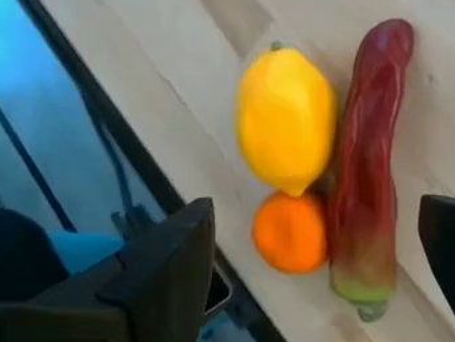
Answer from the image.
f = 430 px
Q: Does the small orange fruit located at x=291, y=231 need to move down or up in the image so that it reaches the lemon located at x=287, y=132?
A: up
Q: On which side of the gripper's jaws does the red chili located at x=370, y=178 appear in the photo, left or right?
A: right
Q: Along the gripper's pointing axis, does a displacement of 19 centimetres bring the fingertips beyond the plane level with the small orange fruit located at x=291, y=231? Return a boolean.
A: True
Q: Would a person carrying the lemon located at x=287, y=132 over to the red chili located at x=370, y=178 have to move it toward the right or the left side of the photo?
A: right
Q: Toward the red chili located at x=370, y=178, does the small orange fruit located at x=291, y=231 need to move up or down in the image?
A: up
